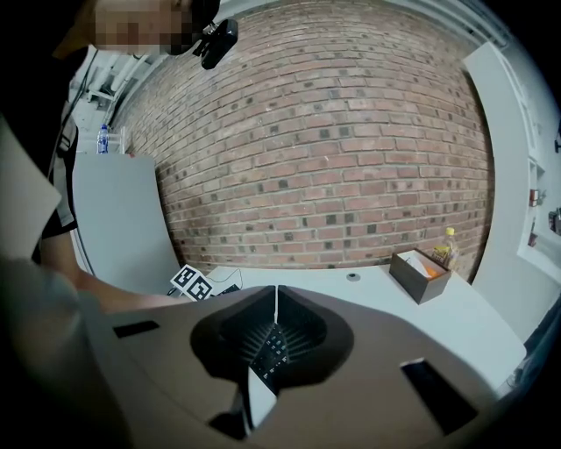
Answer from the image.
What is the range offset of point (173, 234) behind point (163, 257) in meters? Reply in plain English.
I'd say 0.151 m.
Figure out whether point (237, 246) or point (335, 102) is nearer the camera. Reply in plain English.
Point (335, 102), it seems.
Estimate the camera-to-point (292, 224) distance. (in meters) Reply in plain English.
I'd say 0.577 m.
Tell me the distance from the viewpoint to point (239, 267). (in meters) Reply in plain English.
0.698 m, roughly.
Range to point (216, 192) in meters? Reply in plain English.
Roughly 0.618 m.
